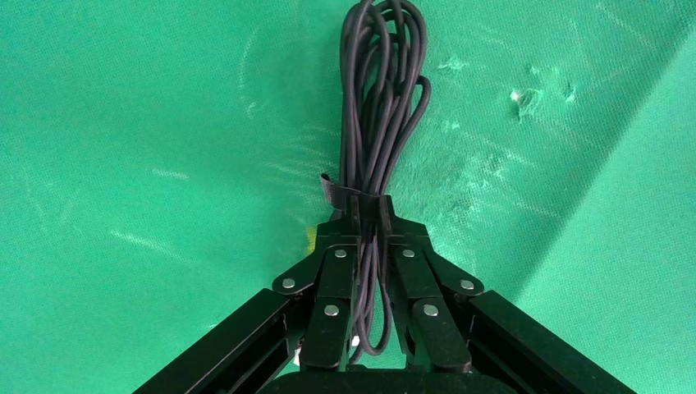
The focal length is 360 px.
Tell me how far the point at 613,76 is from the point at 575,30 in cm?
3.5

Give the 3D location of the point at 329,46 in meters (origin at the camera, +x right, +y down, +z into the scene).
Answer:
(-0.010, -0.079, 0.182)

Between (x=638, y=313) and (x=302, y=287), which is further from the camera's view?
(x=638, y=313)

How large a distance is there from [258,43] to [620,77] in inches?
8.03

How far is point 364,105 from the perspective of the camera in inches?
6.53

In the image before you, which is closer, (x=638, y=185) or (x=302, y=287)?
(x=302, y=287)

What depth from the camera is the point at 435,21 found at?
0.198m

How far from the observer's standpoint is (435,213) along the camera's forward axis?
8.70 inches

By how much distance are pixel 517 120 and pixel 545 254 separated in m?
0.087

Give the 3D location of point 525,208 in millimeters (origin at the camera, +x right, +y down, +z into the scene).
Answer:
(109, 5, 220)

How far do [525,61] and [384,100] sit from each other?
10.3 cm

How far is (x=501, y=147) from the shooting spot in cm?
21.3

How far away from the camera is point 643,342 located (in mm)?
235

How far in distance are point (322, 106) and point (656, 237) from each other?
0.727ft

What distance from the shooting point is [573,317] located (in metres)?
0.232

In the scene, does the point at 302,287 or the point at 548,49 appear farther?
the point at 548,49

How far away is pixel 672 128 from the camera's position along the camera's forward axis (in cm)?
20.9

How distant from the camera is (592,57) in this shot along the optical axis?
20.2 centimetres

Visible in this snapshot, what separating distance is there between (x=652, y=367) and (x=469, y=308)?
23.3 cm

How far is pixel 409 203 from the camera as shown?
0.712 feet

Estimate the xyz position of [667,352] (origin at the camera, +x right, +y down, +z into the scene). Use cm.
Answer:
(21.2, 10.1, 23.6)
